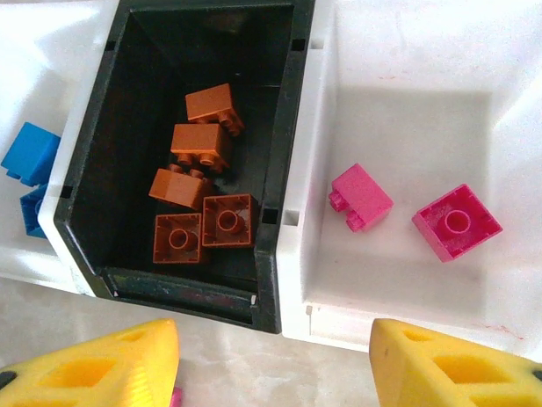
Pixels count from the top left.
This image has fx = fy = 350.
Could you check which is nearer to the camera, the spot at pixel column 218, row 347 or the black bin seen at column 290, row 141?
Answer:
the black bin seen at column 290, row 141
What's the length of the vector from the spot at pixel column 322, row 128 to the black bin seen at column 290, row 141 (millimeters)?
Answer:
roughly 26 mm
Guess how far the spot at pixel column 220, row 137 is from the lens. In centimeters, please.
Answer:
roughly 22.9 cm
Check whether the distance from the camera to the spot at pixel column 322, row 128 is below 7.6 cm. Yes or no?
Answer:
no
